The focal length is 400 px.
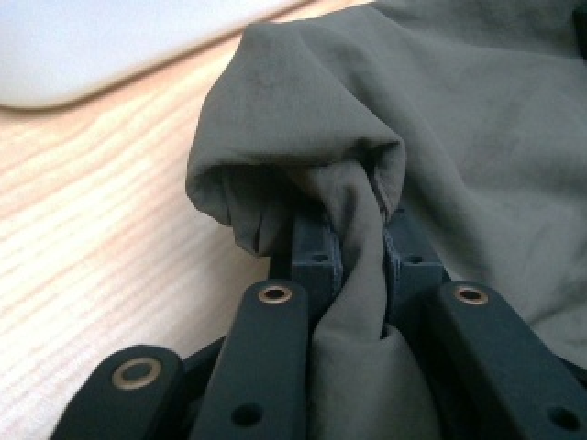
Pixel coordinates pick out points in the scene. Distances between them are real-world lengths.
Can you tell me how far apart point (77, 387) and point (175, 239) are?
0.05 m

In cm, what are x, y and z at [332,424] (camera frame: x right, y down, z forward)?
(0.7, 3.5, 6.7)

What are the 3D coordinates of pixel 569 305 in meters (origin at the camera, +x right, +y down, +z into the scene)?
(0.104, 0.032, 0.144)

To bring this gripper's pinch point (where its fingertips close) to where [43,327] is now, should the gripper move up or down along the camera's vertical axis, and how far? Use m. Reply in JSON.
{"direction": "down", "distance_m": 0.024}

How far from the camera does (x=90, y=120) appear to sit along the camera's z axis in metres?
0.16

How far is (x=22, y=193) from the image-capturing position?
143mm

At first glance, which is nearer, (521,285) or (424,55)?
(521,285)

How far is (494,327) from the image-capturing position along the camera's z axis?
6.2 cm

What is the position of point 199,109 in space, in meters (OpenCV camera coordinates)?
(-0.040, -0.047, 0.171)

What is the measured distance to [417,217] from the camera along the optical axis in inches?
4.62

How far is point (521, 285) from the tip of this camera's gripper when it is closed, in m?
0.07

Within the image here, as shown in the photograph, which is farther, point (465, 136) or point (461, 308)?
point (465, 136)

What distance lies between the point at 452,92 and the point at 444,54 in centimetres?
1.8

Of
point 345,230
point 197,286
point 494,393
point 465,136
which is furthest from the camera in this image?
point 465,136

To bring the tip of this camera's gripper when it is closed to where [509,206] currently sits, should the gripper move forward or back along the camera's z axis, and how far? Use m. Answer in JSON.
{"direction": "forward", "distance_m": 0.038}

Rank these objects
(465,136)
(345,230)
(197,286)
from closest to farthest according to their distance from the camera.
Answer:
(345,230) < (197,286) < (465,136)

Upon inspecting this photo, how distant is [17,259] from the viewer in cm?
13.0

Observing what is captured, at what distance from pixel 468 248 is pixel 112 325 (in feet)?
0.36

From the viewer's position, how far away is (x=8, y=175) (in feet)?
0.48

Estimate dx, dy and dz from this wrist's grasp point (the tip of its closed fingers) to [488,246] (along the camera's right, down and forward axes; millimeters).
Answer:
(47, 1, 11)

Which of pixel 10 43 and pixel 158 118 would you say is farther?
pixel 158 118

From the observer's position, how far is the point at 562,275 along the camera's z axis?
0.489ft

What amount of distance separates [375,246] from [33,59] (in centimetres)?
13.3

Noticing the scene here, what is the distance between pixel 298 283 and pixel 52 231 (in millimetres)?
99

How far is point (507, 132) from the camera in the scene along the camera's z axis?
6.26 inches

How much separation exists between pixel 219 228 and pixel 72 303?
0.05m

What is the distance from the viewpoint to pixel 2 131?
15.6cm
